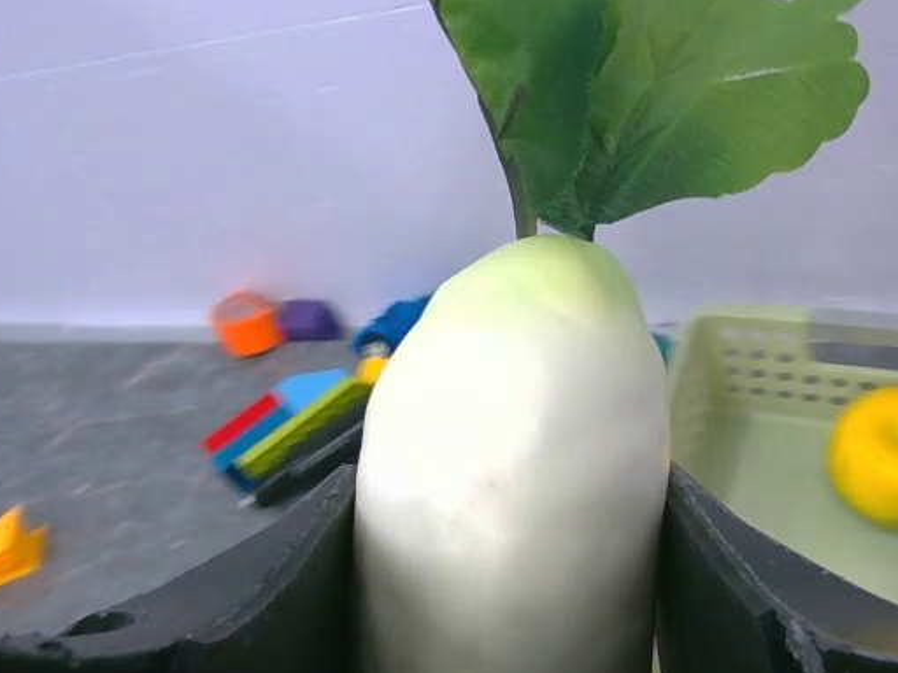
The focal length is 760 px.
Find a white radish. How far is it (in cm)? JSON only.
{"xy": [513, 468], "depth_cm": 10.7}
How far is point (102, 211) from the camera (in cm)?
60.9
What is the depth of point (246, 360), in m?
0.633
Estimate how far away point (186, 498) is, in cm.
55.1
